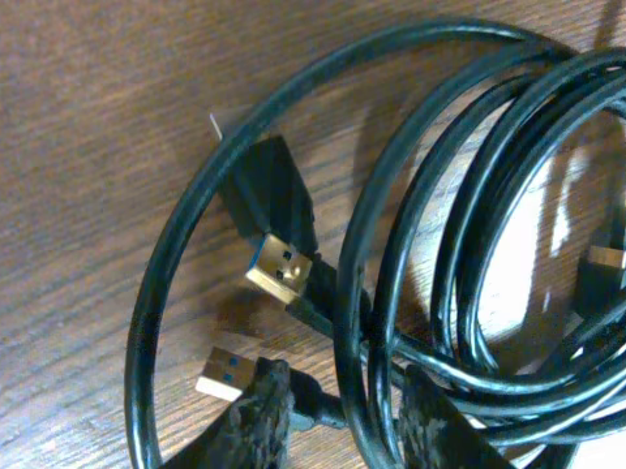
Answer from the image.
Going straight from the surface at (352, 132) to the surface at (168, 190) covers 0.05 m.
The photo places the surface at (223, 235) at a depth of 0.12 m.
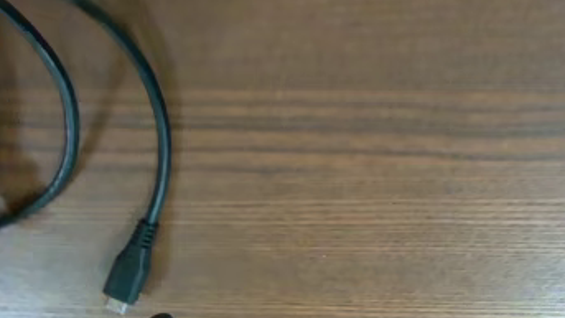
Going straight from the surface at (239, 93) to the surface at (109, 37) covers 0.06 m.
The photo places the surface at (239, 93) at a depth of 0.24 m.
